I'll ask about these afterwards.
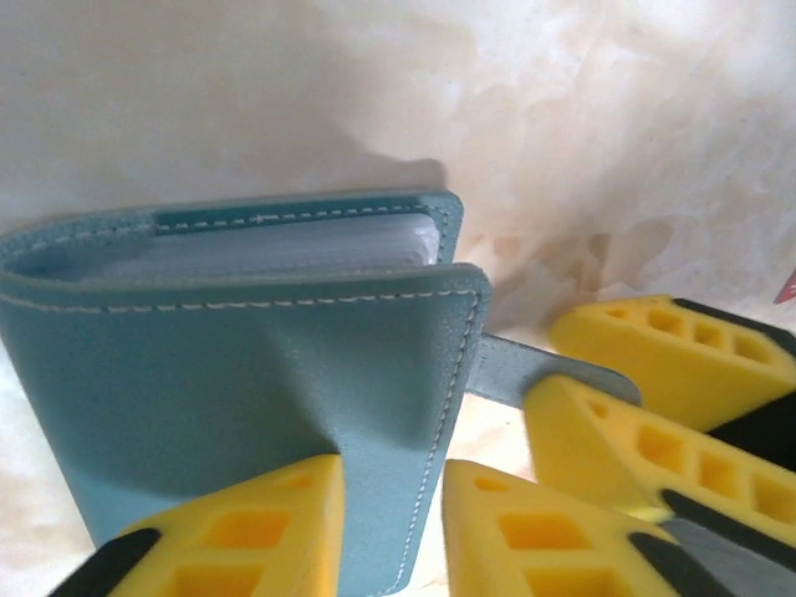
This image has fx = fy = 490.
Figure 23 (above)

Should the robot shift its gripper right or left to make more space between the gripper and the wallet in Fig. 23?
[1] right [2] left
1
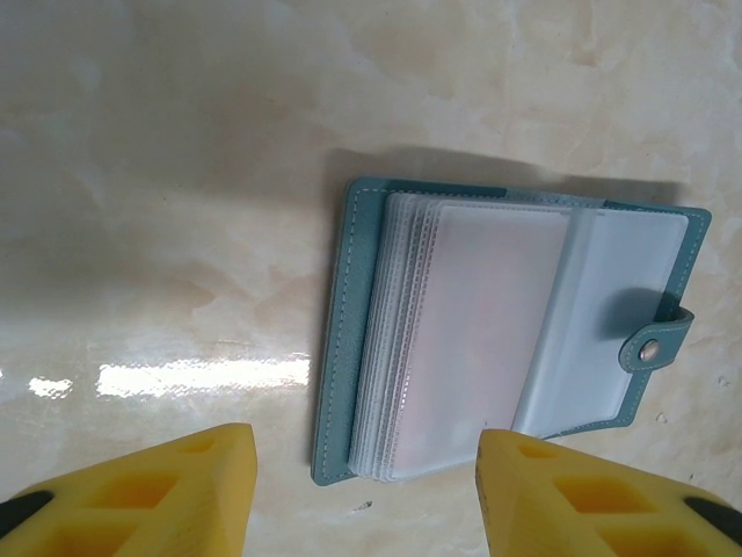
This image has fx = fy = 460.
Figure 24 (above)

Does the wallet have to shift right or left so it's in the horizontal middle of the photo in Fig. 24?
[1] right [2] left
2
